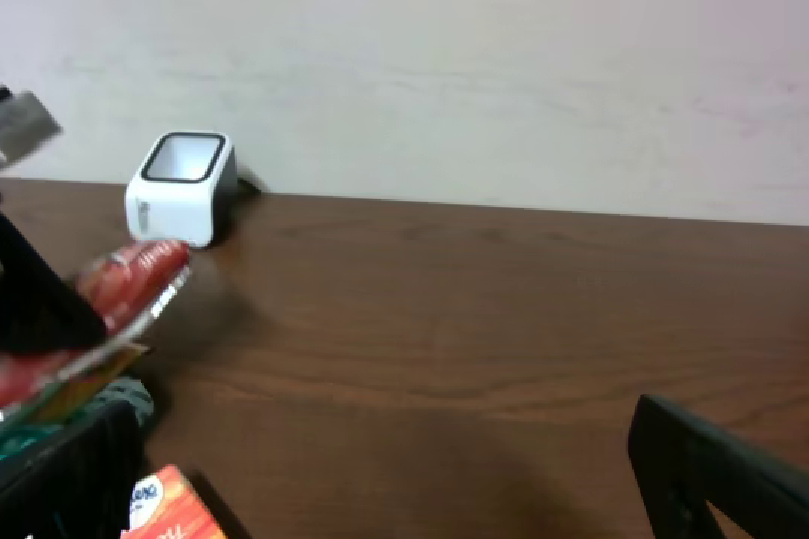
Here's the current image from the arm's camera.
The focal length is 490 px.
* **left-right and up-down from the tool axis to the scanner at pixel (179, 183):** left 19.4 centimeters; down 5.0 centimeters
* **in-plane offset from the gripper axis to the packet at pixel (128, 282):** left 13.3 centimeters; down 4.3 centimeters
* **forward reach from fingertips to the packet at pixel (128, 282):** 15.8 centimeters
